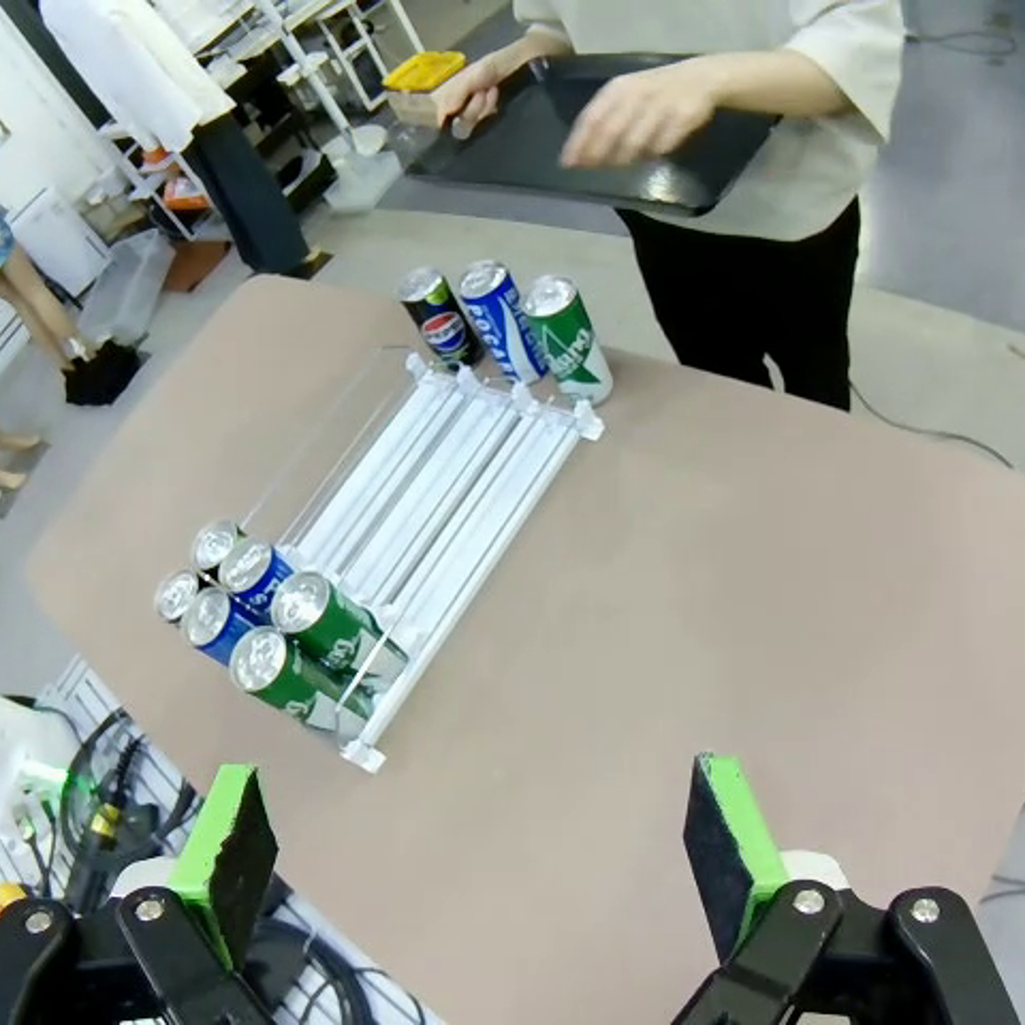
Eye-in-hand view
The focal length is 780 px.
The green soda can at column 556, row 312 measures 5 cm across.
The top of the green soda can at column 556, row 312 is 13 cm above the table.
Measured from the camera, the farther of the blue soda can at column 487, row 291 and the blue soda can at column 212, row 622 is the blue soda can at column 487, row 291.
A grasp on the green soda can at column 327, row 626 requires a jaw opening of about 5 cm.
